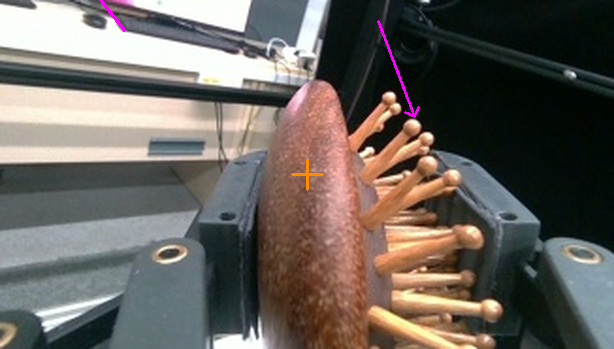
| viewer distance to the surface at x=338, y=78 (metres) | 1.41 |
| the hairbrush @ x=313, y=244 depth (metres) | 0.07 |
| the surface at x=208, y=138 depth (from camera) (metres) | 1.56 |
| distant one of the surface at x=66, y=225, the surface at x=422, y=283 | surface at x=66, y=225 |
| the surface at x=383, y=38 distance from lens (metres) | 1.35 |
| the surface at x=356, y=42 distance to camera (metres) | 1.37 |
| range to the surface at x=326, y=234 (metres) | 0.07 |
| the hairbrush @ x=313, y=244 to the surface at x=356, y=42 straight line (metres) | 1.39 |
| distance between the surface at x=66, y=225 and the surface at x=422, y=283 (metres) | 1.70 |
